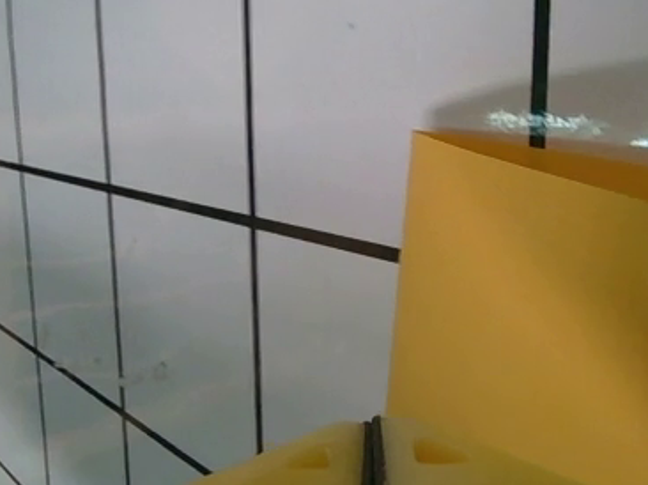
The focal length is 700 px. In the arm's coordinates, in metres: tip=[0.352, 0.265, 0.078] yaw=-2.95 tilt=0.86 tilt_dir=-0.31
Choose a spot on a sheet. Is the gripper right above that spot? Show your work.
Sheet: at (608, 351)
Where the gripper would land: (592, 354)
Offset right in the image: about 0.003 m
Offset up in the image: about 0.001 m
Image right, in the arm's axes = (cos(yaw), sin(yaw)) = (cos(-2.95), sin(-2.95)) = (-0.982, -0.190)
Image up, in the arm's axes = (-sin(yaw), cos(yaw)) = (0.190, -0.982)
Move = offset right * image right + offset up * image up = 0.003 * (-0.982, -0.190) + 0.001 * (0.190, -0.982) = (-0.003, -0.002) m
New position = tip + move = (0.352, 0.265) + (-0.003, -0.002) = (0.349, 0.263) m
Length of the move = sqrt((-0.003)^2 + (-0.002)^2) = 0.004 m
Lined up (within 0.02 m)? 0.004 < 0.02, so yes
